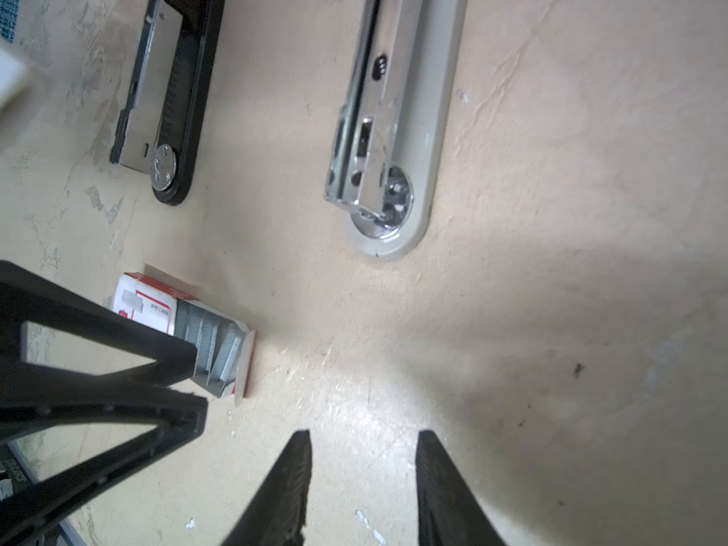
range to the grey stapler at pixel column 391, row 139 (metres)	0.113
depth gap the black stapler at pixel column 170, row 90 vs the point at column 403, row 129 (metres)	0.067
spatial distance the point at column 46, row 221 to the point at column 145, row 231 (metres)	0.199
